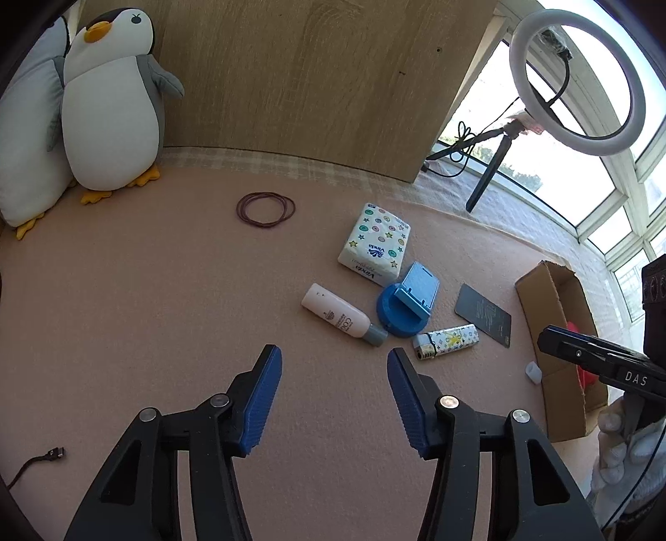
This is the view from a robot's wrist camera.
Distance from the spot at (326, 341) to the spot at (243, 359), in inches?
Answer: About 2.6 inches, straight-line.
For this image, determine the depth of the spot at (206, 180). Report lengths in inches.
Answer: 9.6 inches, roughly.
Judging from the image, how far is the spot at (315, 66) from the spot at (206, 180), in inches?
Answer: It comes to 7.2 inches.
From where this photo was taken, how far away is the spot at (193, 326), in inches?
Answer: 6.7 inches from the camera.
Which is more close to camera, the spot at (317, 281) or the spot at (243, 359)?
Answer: The spot at (243, 359) is nearer.
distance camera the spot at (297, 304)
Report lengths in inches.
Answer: That's 8.1 inches.
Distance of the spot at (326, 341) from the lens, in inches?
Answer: Maybe 7.8 inches.
